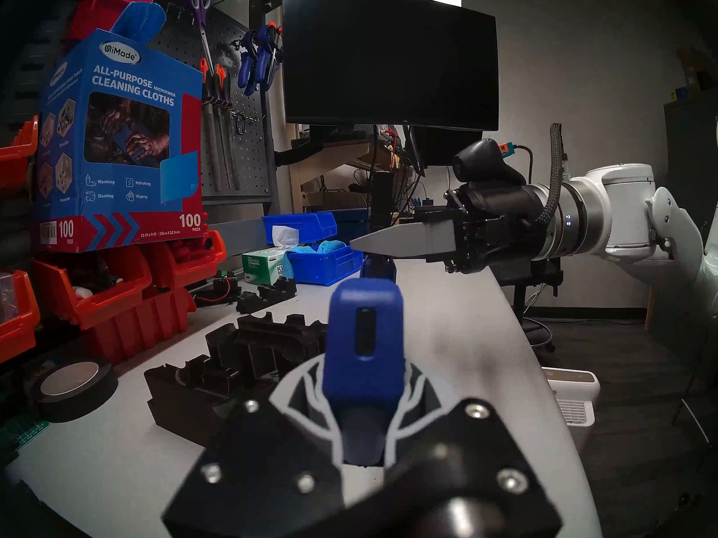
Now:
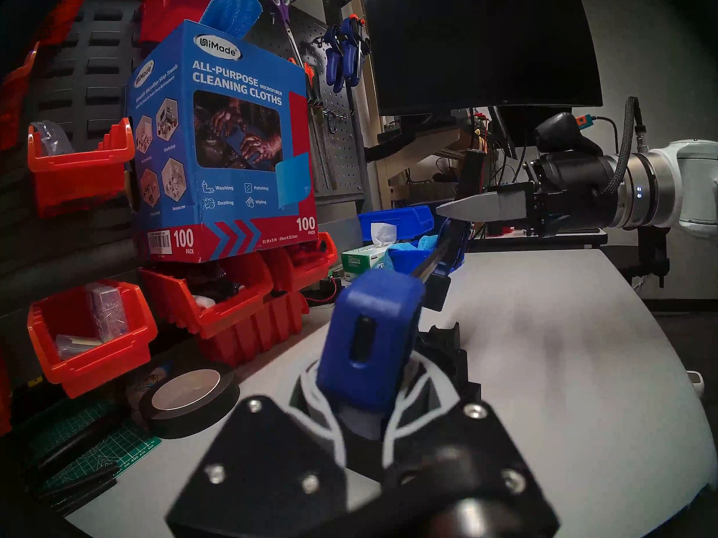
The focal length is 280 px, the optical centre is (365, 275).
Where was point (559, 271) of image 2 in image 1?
[440, 276]
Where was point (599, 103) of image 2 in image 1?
[496, 122]
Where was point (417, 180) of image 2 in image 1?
[331, 188]
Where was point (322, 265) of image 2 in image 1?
[207, 263]
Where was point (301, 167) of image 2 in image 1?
[188, 165]
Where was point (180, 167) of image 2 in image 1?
[69, 161]
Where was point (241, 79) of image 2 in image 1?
[136, 81]
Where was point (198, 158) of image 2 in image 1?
[85, 153]
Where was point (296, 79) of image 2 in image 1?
[194, 82]
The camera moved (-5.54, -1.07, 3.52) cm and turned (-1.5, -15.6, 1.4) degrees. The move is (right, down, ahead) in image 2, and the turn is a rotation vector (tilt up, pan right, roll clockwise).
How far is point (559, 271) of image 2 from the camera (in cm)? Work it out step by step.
Same point in image 1: (440, 276)
Lens distortion: too large to triangulate
Depth by eye ≈ 55.5 cm
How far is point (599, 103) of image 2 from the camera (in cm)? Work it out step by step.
Same point in image 1: (496, 122)
Lens distortion: too large to triangulate
Depth by eye ≈ 60.7 cm
